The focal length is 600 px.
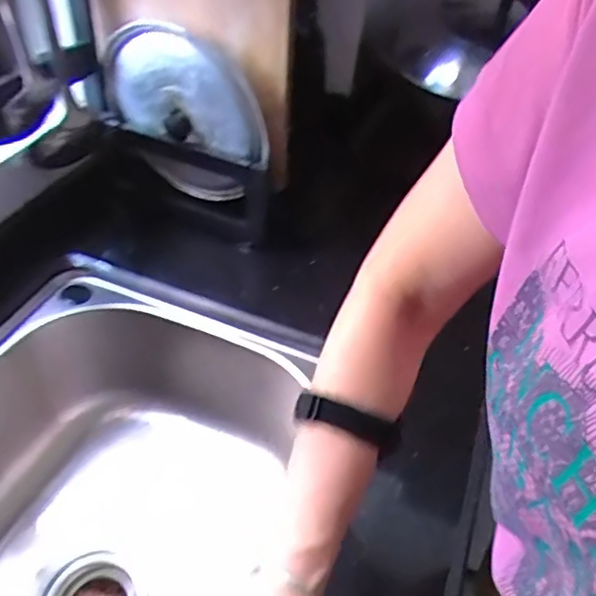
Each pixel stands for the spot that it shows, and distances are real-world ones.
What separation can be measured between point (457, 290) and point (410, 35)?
73.9cm

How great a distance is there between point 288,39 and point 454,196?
1.163ft

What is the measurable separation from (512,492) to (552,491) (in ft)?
0.188

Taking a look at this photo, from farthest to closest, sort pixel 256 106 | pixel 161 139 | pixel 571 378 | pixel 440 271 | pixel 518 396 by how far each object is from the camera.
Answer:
1. pixel 161 139
2. pixel 256 106
3. pixel 440 271
4. pixel 518 396
5. pixel 571 378

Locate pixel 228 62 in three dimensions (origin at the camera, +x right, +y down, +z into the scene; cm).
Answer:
(-7.6, -25.6, 64.8)

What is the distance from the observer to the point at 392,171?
1107 mm

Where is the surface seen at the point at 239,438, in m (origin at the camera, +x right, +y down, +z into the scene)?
(-0.077, 0.185, 0.787)

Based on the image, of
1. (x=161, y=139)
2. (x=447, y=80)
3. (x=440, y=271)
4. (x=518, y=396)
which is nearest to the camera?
(x=518, y=396)

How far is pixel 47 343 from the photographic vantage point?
709mm

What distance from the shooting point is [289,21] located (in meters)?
0.605

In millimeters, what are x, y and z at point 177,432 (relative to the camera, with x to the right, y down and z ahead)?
(-162, 181, 799)

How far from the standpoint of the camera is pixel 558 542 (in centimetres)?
26.3

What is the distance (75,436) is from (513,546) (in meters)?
0.555

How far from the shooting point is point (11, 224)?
0.720m

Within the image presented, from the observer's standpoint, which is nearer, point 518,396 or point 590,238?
point 590,238

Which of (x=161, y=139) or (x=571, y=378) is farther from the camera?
(x=161, y=139)

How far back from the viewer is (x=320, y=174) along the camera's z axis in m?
0.958

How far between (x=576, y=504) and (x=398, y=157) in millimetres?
935

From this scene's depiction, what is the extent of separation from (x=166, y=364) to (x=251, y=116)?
34.7 cm

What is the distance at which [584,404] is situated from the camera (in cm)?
23.3

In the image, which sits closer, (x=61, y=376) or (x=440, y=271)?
(x=440, y=271)

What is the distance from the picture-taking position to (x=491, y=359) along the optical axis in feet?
1.066

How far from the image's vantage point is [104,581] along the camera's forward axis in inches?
27.55
